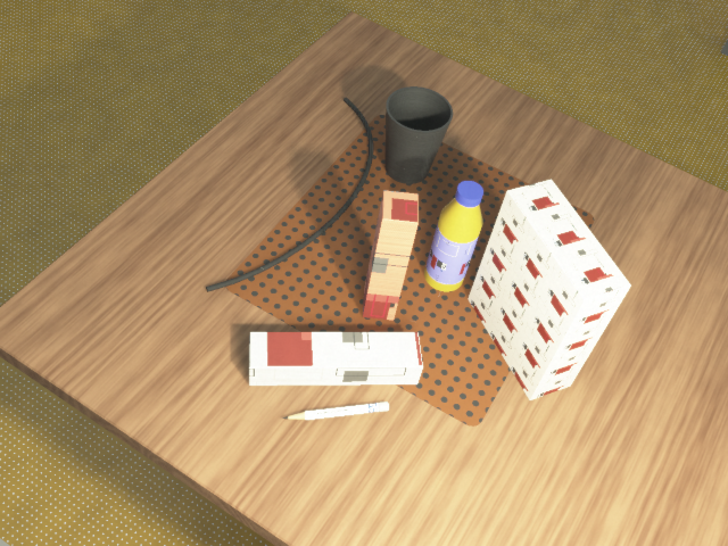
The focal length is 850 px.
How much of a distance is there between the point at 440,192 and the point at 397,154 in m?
0.09

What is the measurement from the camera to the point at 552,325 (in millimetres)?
899

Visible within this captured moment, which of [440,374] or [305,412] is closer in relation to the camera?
[305,412]

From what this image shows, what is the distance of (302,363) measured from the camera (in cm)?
93.7

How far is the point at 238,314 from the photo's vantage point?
1.01 metres

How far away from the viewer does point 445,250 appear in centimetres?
101.6

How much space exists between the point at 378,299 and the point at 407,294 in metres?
0.07

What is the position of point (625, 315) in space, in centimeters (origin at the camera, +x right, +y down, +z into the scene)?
(33.4, 5.5, 108.4)

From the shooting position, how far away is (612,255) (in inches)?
45.11

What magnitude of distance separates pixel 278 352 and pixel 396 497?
0.20 metres

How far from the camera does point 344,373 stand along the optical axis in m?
0.95

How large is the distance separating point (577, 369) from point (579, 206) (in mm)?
309

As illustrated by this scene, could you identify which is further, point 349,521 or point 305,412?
point 305,412

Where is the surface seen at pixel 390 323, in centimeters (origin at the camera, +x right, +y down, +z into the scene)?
(3.3, 6.2, 103.3)

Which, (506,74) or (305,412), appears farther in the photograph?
(506,74)

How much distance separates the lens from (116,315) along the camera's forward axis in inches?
39.14

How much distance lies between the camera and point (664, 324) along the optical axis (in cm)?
108.2
